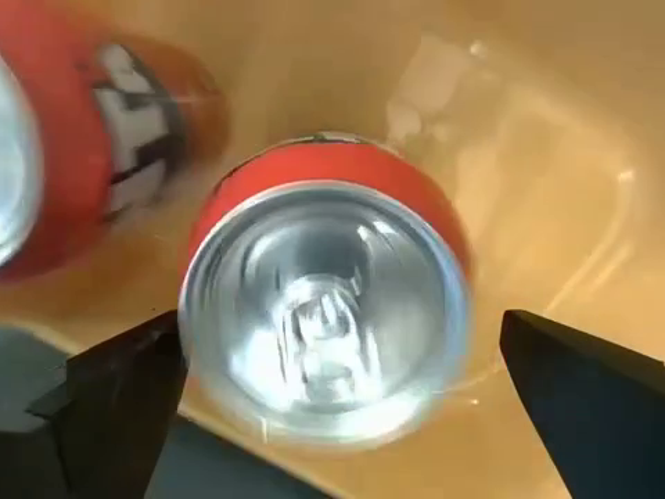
> With depth held fixed, what translation aligns the gripper with the upright red can at 324,319, in cm?
left: 0.8 centimetres, up: 1.6 centimetres
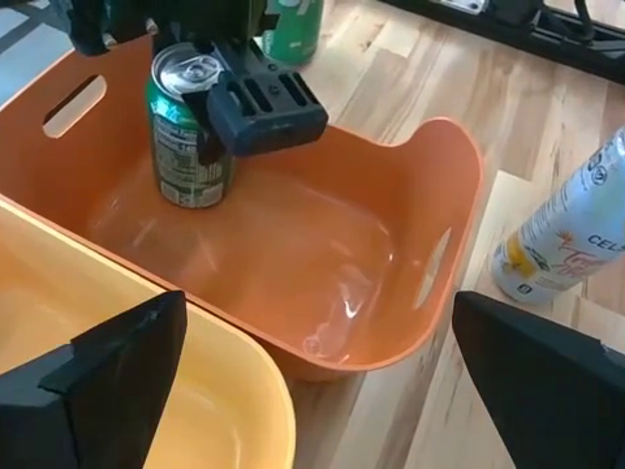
> With depth held fixed, what translation aligns the gripper with the green can at 184,136, in cm?
left: 7.9 centimetres, up: 2.4 centimetres
